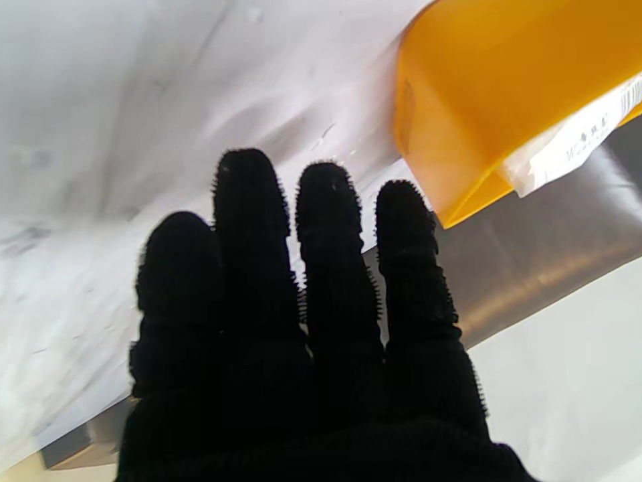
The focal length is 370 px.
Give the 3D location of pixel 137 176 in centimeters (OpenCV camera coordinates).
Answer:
(-6.4, -2.3, 13.3)

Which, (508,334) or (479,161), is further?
(508,334)

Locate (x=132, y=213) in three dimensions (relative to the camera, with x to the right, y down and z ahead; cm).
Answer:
(-7.5, -1.1, 15.2)

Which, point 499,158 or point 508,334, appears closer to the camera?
point 499,158

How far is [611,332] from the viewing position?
1.378 ft

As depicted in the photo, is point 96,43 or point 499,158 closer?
point 96,43

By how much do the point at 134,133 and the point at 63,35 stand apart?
0.116 ft

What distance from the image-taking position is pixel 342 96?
14.9 centimetres

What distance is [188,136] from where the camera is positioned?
0.128 m

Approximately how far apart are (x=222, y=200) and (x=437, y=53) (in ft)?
0.293

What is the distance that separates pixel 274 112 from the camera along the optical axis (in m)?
0.138

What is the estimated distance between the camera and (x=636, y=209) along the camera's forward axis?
440mm

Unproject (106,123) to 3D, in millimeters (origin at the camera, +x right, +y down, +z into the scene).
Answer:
(-60, -33, 107)

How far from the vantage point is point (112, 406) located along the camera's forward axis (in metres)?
0.568

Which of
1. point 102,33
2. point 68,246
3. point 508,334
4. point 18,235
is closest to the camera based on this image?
point 102,33

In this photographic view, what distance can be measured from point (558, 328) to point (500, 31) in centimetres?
43.7

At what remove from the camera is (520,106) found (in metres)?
0.110

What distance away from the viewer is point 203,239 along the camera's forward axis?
0.304 ft

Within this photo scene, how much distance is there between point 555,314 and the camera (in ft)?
1.440

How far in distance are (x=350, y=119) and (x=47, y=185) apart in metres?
0.118

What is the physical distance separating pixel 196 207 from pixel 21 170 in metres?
0.070

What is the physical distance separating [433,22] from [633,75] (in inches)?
2.60

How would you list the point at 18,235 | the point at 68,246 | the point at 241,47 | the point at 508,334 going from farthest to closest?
the point at 508,334 → the point at 68,246 → the point at 18,235 → the point at 241,47
